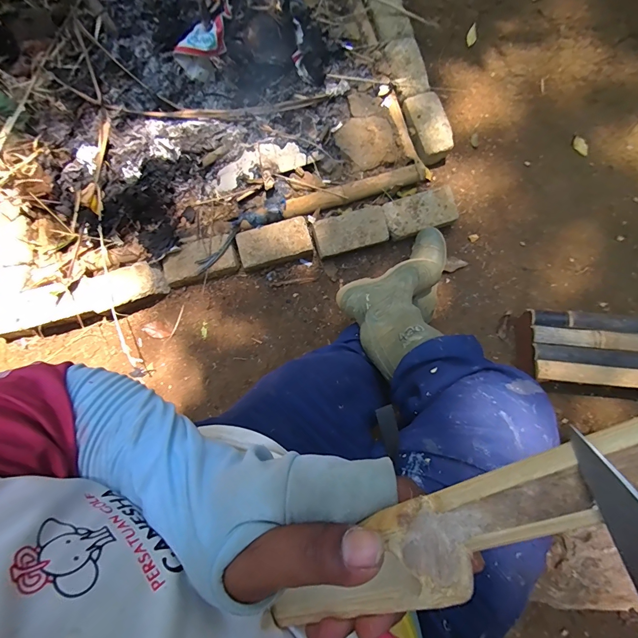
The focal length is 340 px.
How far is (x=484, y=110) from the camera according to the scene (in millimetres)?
1201

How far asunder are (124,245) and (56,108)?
70.8cm

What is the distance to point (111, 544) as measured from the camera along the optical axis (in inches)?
6.93

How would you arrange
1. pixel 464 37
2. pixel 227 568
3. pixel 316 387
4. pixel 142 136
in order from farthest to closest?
pixel 464 37, pixel 142 136, pixel 316 387, pixel 227 568

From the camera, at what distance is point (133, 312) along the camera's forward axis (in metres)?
1.085

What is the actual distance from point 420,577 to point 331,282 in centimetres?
96.2

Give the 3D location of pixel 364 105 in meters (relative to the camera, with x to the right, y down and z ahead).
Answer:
(0.147, -0.691, 1.117)

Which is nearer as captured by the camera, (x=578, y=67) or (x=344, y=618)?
(x=344, y=618)

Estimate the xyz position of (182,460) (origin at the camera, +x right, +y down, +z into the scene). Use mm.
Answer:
(-85, 88, 216)

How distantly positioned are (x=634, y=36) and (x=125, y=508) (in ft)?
6.635

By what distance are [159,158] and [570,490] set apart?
1.323 meters

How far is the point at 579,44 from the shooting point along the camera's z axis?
1252 mm

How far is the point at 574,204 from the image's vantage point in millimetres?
1092

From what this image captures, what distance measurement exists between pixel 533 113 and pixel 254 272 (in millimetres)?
1121

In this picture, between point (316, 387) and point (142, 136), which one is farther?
point (142, 136)

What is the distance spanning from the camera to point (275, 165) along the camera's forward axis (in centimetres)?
105.0

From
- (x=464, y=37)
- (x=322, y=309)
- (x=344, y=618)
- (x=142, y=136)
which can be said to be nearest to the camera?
(x=344, y=618)

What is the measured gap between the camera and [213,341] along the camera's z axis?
1.036m

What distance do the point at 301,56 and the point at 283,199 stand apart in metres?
0.510

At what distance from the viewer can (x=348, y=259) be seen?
1.088 metres

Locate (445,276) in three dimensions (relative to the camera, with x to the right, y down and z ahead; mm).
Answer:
(392, -130, 1066)

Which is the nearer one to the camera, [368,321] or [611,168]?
[368,321]

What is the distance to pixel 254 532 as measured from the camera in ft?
0.497
